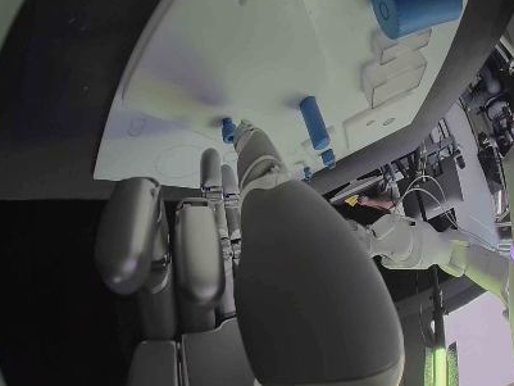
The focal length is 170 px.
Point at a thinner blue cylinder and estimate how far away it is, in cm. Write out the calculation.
Location: (309, 108)
Endpoints: (306, 99), (323, 147)
Span in pixels = √((323 − 306)² + (147 − 99)²) = 51 px
Actual span ≈ 4.1 cm
Depth = focal length × actual span / span in pixels = 170 × 4.1 / 51 = 13.7 cm
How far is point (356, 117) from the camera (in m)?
0.206
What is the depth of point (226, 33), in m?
0.079
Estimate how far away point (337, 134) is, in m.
0.239
